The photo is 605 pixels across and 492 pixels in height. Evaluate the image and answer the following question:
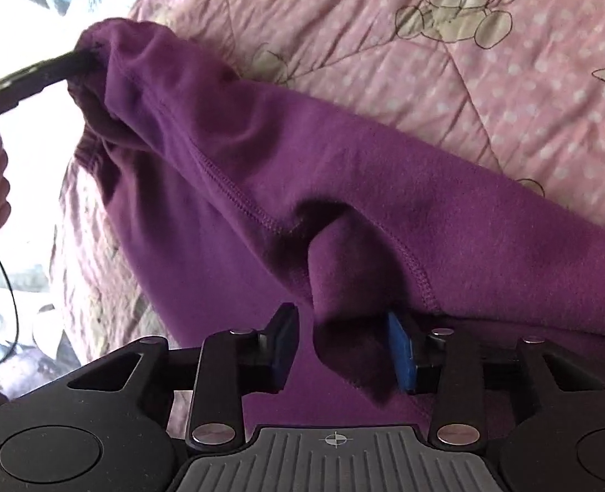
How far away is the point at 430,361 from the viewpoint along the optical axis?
85mm

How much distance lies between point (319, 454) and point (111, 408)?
0.04m

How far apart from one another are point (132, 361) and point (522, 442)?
7.7 cm

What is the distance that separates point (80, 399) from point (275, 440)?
0.118ft

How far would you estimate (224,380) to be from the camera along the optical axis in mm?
74

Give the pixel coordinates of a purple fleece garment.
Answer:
[332, 181]

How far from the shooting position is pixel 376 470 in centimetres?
4.9

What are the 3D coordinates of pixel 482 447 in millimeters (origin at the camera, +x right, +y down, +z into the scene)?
(27, 31, 53)

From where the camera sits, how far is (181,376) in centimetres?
8.6

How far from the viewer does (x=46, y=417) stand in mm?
56

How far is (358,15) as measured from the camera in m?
0.21

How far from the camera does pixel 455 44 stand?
17.4cm

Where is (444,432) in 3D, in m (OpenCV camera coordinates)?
(0.021, 0.029, 0.056)

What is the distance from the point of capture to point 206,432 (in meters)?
0.06
